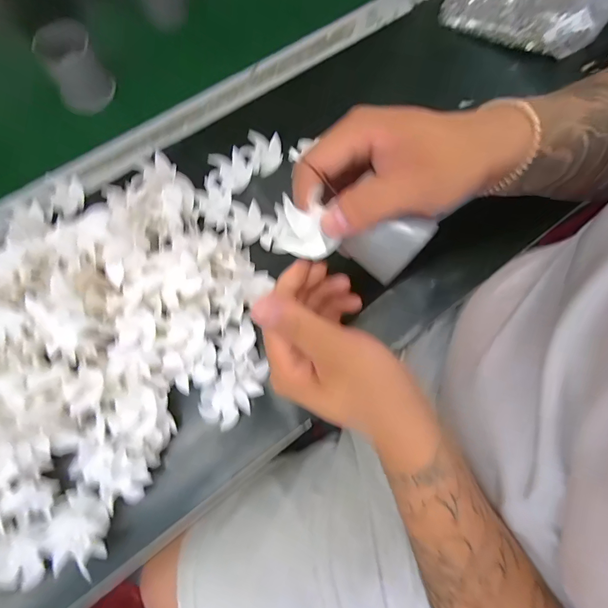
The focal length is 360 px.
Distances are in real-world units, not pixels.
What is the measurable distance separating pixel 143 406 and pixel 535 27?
22.49 inches

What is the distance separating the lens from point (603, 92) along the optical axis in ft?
0.856

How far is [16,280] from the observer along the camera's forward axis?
276 millimetres

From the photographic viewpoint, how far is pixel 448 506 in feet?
0.717

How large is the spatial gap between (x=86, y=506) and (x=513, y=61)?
24.89 inches

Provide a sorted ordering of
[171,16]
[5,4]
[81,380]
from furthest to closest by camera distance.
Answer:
[5,4]
[171,16]
[81,380]

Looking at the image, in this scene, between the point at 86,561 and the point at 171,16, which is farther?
the point at 171,16

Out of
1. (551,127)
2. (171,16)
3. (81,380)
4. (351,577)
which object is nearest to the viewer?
(551,127)

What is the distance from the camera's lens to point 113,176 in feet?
1.153

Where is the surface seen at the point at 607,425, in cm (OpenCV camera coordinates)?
(16.5, 6.6, 19.3)

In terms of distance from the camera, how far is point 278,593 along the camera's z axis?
36.2cm

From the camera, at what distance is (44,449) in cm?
26.8

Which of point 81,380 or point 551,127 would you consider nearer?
point 551,127

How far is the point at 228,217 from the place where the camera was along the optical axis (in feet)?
1.124

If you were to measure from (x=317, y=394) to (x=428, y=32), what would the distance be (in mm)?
459

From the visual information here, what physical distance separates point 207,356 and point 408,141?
0.214 m

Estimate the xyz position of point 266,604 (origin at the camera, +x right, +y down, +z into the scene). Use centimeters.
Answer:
(-3.8, 30.5, 36.0)

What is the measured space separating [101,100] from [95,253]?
218mm

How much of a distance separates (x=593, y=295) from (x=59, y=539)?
39.6cm

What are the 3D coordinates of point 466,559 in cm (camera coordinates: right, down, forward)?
(10.2, 16.1, 22.3)

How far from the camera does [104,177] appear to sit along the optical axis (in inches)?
13.77

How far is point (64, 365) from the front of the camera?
0.264 metres

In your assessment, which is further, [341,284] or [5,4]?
[5,4]
